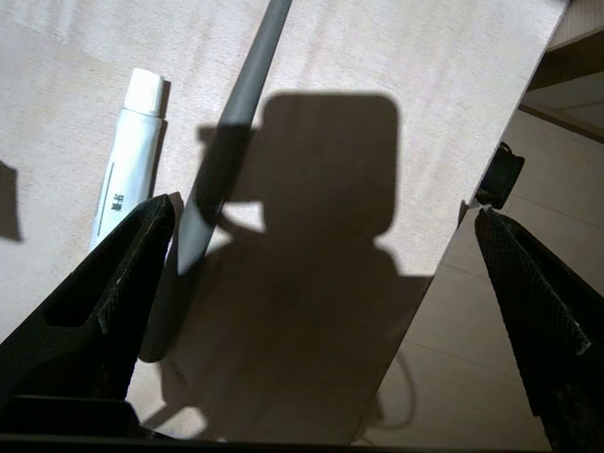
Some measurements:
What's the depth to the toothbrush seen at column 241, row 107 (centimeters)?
About 13 centimeters from the camera.

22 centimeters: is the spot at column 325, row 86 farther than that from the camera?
No.

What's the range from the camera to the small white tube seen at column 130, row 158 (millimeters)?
It's 122 millimeters away.

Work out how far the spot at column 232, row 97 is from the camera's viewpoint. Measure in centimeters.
That's 13 centimeters.

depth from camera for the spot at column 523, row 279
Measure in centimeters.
It's 9 centimeters away.

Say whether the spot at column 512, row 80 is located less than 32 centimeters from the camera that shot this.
Yes.

